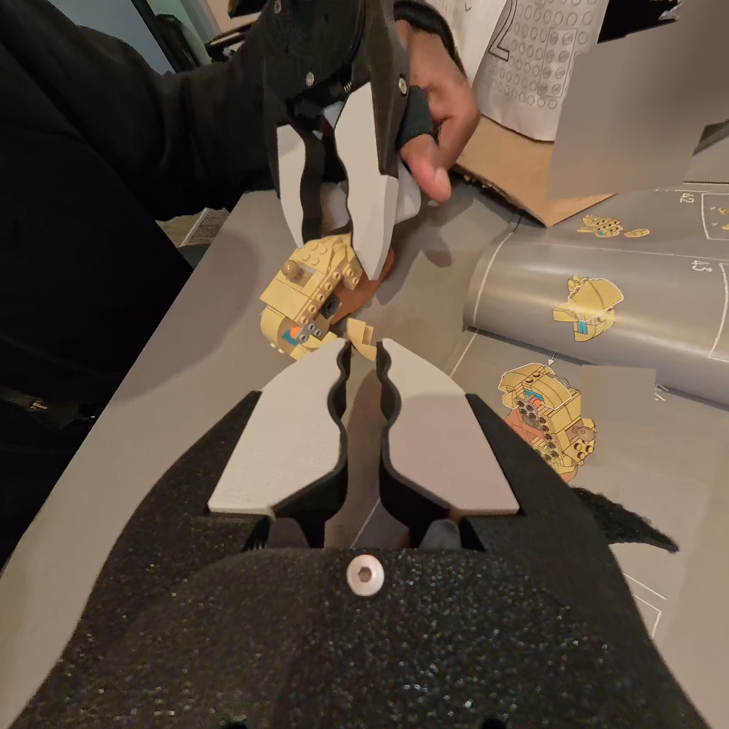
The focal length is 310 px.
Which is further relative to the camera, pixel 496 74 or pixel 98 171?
pixel 98 171

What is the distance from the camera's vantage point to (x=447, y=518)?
0.209ft

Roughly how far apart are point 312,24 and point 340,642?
0.236 m

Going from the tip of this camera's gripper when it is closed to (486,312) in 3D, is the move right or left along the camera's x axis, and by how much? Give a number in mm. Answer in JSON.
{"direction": "right", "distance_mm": 68}

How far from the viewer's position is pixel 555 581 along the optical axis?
0.174ft

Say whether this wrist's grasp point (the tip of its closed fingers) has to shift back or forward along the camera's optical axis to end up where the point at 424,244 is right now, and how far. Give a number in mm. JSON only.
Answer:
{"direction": "forward", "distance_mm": 97}

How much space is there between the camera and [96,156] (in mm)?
268

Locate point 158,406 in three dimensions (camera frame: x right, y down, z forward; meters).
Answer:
(-0.164, 0.034, 0.243)

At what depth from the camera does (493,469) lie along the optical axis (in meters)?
0.072

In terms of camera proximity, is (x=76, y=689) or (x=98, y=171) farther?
(x=98, y=171)

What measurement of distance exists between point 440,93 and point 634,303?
0.516ft

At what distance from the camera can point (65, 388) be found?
260mm

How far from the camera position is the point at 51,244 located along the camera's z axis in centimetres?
24.3

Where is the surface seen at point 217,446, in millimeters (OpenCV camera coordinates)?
(-37, 20, 76)

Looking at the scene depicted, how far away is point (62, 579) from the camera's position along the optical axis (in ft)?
0.655

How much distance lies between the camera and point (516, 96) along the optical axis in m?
0.243

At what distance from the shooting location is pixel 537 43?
21.0 centimetres

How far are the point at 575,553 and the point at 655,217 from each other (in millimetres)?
234

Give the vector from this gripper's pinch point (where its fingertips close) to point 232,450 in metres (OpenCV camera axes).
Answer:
(-0.032, 0.031, -0.069)

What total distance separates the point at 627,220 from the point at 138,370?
0.385 meters

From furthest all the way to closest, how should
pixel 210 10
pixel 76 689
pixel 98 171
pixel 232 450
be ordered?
pixel 210 10
pixel 98 171
pixel 232 450
pixel 76 689

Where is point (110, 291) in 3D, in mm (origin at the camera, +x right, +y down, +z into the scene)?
(-236, -67, 284)

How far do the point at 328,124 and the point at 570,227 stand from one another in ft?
0.561

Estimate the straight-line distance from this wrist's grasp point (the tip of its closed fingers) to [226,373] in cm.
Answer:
14.4

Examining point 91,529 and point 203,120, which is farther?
point 203,120

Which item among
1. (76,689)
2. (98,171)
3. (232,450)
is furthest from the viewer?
(98,171)

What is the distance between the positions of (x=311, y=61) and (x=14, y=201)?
237mm
